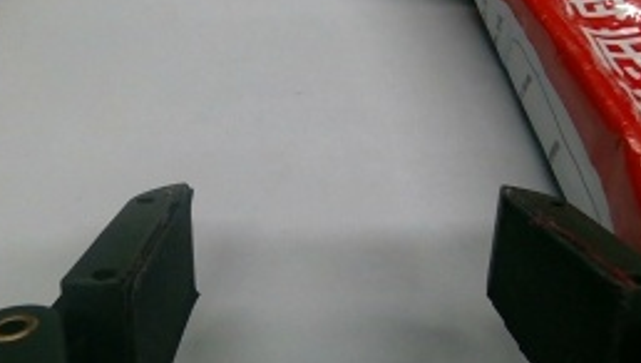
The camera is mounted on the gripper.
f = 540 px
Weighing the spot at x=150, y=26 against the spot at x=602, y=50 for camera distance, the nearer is the spot at x=602, y=50.
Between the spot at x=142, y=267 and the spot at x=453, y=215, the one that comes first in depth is the spot at x=142, y=267.
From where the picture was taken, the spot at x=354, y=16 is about 18 cm away.
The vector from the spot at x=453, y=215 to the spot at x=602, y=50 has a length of 5 cm.
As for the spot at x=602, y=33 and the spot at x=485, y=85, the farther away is the spot at x=485, y=85.
